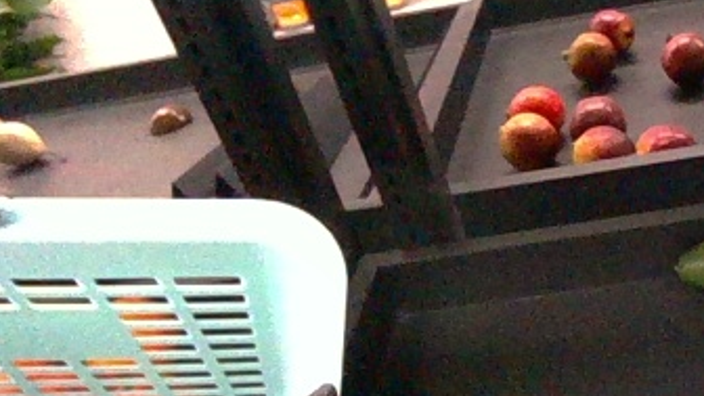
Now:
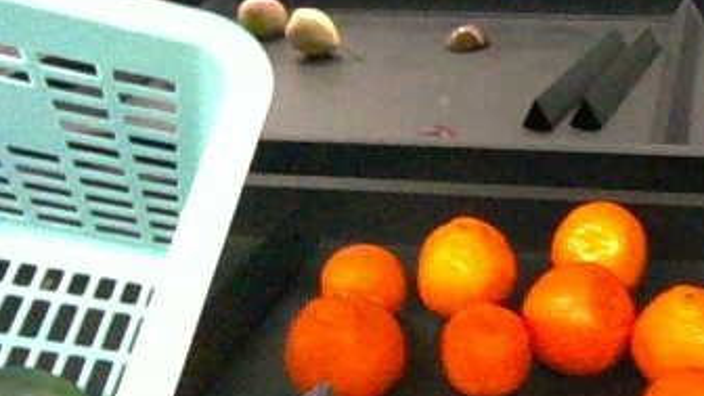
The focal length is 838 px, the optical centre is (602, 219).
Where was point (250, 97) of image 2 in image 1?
[321, 283]
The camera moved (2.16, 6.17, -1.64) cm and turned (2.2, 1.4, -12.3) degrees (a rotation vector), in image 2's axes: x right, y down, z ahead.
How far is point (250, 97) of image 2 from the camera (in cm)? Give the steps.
Match in image 1: (321, 283)
Lens distortion: small
With the camera's turn undone = (321, 283) rotated by (-2.2, -1.4, 12.3) degrees = (287, 252)
Shift in y = 252 - 97 = 155 px
Pixels from centre = 252 - 219 = 33 px
Depth = (focal length * move down - pixels from centre * move ahead) / shift = (838 * 6.17 - 33 * (-1.64)) / 155 = (5170.46 - (-54.12)) / 155 = 5224.58 / 155 = 33.7 cm
